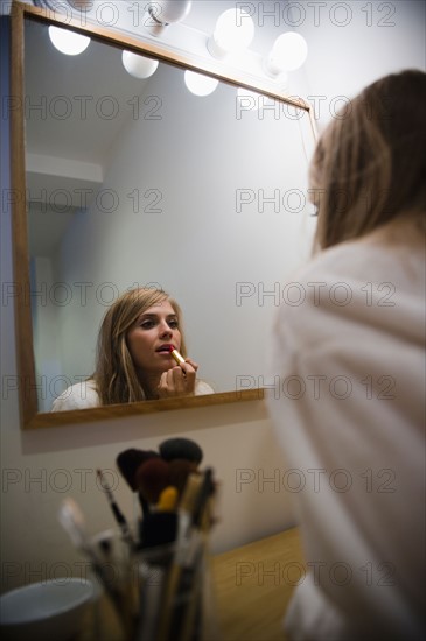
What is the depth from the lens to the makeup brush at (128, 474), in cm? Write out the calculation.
Opposite edges: (154, 451), (142, 515)
Real size across the line of sight ≈ 9.1 cm
Size in the image = √((154 - 142)² + (515 - 451)²) = 65 px
Focal length ≈ 360 px
Depth = focal length · real size / size in the image = 360 · 9.1 / 65 = 50.4 cm
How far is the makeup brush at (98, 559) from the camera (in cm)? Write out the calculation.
Opposite edges: (65, 499), (131, 640)
Real size across the line of sight ≈ 15.5 cm
Size in the image = √((131 - 65)² + (640 - 499)²) = 156 px
Depth = focal length · real size / size in the image = 360 · 15.5 / 156 = 35.8 cm
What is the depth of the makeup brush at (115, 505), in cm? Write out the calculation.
Opposite edges: (97, 468), (133, 547)
Real size across the line of sight ≈ 11.2 cm
Size in the image = √((133 - 97)² + (547 - 468)²) = 87 px
Depth = focal length · real size / size in the image = 360 · 11.2 / 87 = 46.3 cm
